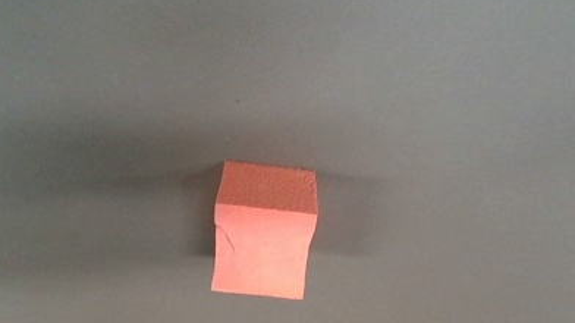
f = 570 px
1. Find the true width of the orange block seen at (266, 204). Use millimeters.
55 mm
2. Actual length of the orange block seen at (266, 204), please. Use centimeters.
8.2 cm
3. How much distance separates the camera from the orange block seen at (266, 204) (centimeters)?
32.7 cm
